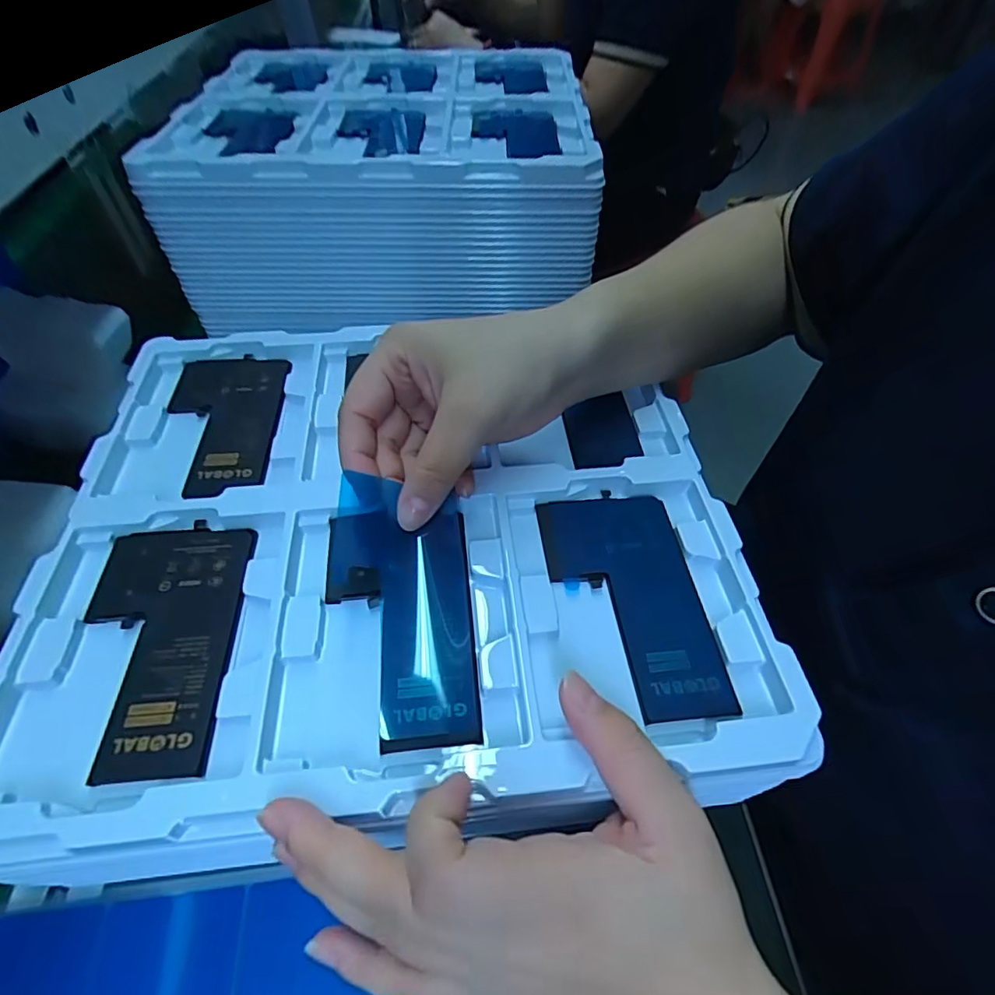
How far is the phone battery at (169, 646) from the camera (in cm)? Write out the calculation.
Edges: (181, 530), (124, 784)
True size ≈ 11.1 cm
Size in the image = √((181 − 124)² + (784 − 530)²) = 260 px
Focal length ≈ 530 px
Distance from the camera = focal length × true size / size in the image = 530 × 11.1 / 260 = 22.6 cm
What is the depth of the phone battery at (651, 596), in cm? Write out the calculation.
Edges: (591, 499), (675, 722)
True size ≈ 10.8 cm
Size in the image = √((675 − 591)² + (722 − 499)²) = 238 px
Distance from the camera = focal length × true size / size in the image = 530 × 10.8 / 238 = 24.1 cm
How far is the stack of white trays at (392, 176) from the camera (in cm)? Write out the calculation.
Edges: (129, 186), (602, 161)
True size ≈ 43.6 cm
Size in the image = √((602 − 129)² + (186 − 161)²) = 474 px
Distance from the camera = focal length × true size / size in the image = 530 × 43.6 / 474 = 48.8 cm
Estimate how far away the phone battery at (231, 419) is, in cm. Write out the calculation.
Edges: (216, 359), (216, 497)
True size ≈ 8.0 cm
Size in the image = 497 − 359 = 138 px
Distance from the camera = focal length × true size / size in the image = 530 × 8.0 / 138 = 30.7 cm
